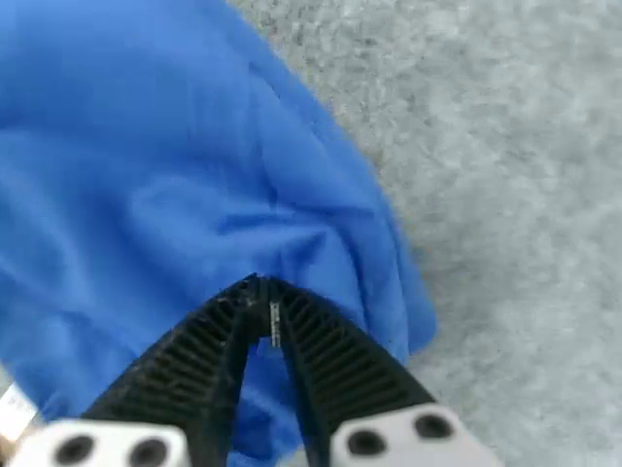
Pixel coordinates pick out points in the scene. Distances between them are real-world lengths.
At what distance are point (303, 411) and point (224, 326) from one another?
27mm

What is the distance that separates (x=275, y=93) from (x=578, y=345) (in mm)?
148

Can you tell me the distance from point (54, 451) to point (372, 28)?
11.8 centimetres

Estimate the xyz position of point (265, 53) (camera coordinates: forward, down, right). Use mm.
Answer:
(118, -47, -10)

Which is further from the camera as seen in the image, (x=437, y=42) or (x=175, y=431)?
(x=437, y=42)

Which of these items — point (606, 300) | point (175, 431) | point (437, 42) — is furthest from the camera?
point (606, 300)

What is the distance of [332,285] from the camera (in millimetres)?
128

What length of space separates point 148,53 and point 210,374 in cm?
8.2

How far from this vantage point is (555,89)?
124 millimetres

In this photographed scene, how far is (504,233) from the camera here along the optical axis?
148mm

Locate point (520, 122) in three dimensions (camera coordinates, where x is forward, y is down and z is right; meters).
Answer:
(0.129, -0.031, 0.063)

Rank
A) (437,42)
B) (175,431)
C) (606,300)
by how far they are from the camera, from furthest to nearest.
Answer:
1. (606,300)
2. (437,42)
3. (175,431)

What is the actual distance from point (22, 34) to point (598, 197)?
0.564ft

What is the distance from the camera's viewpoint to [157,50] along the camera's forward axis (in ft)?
0.378

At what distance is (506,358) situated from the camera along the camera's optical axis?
0.176 meters

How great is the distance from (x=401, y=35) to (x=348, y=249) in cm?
6.1

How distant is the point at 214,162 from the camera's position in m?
0.128

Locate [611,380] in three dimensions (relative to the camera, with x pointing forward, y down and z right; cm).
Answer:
(17.8, 6.1, 12.4)

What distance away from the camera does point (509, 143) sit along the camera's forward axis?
13.3 centimetres

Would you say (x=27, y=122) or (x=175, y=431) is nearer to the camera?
(x=175, y=431)

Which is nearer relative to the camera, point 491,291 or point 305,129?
point 305,129

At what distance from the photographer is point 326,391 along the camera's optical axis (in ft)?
0.288

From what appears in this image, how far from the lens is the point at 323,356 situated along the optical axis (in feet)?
0.315
